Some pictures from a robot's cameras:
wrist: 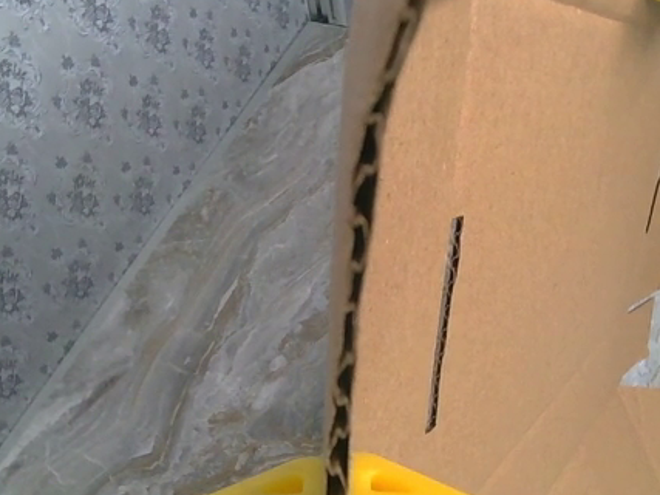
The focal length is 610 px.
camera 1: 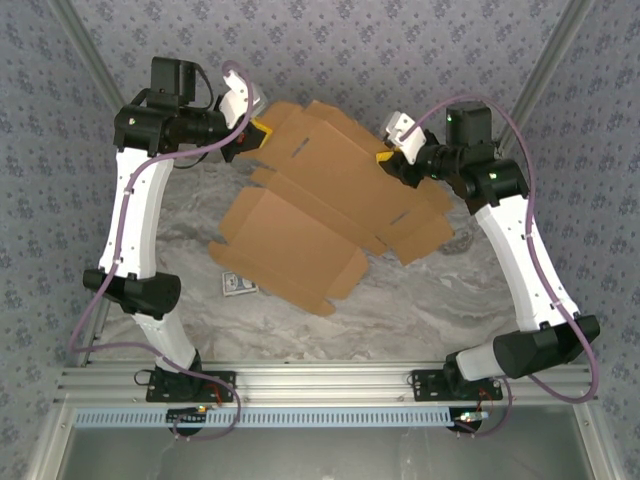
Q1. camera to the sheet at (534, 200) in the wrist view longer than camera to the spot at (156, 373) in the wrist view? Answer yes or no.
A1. no

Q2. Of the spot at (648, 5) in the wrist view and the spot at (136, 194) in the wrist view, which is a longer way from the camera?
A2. The more distant is the spot at (136, 194) in the wrist view.

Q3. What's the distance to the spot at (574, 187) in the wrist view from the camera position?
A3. Somewhere near 21.7 centimetres.

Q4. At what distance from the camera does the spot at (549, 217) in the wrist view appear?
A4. The depth is 20.4 centimetres.

